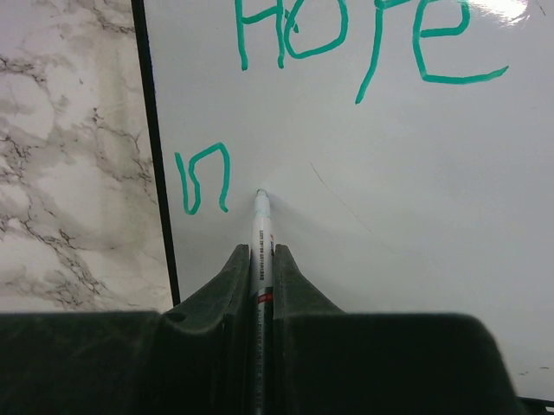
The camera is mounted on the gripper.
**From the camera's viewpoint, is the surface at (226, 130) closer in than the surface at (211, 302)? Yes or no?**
no

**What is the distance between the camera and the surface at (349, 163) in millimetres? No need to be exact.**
approximately 174 mm

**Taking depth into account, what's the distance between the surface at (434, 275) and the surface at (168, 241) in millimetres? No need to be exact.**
approximately 160 mm

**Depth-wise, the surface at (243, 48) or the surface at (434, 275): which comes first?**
the surface at (243, 48)

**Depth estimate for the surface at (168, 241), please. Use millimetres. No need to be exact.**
approximately 205 mm

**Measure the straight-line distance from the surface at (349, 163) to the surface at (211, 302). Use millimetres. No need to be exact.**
approximately 112 mm

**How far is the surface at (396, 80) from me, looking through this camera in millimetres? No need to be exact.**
approximately 155 mm

